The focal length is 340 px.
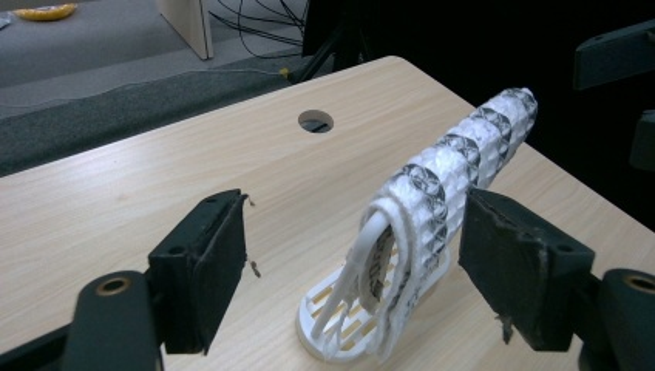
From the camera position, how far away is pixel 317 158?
0.42 metres

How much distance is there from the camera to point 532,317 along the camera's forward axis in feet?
0.21

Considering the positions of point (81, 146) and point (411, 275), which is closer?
point (411, 275)

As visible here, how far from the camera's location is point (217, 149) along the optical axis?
403 mm

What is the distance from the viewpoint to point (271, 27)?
1901 millimetres

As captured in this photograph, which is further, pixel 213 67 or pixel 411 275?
pixel 213 67

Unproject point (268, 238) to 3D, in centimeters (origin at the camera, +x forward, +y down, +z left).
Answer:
(33.5, 5.3, 5.9)

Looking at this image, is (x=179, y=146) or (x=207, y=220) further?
(x=179, y=146)

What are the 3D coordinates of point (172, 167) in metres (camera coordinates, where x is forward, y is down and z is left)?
(0.376, -0.020, 0.174)

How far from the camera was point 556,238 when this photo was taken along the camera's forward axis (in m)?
0.06

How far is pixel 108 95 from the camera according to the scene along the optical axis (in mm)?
1353

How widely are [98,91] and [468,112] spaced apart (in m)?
1.45

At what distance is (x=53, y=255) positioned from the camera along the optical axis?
293 mm

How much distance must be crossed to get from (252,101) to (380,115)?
18.5 centimetres

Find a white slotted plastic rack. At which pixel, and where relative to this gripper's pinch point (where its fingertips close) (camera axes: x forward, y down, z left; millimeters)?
[340,320], offset (131, 91, 0)

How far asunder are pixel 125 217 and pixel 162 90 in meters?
1.28

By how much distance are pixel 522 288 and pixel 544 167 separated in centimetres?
47.9

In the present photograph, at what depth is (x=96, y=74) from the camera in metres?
1.43
